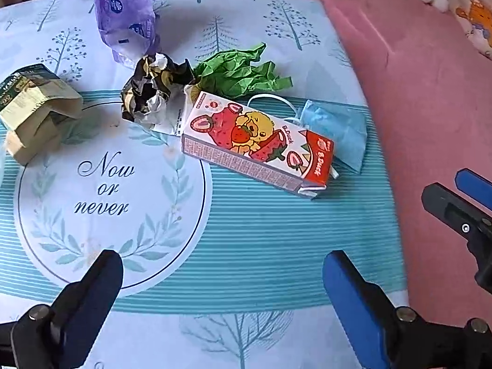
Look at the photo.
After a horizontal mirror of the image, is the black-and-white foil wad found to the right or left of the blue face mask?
right
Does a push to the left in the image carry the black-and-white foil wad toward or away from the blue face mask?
away from
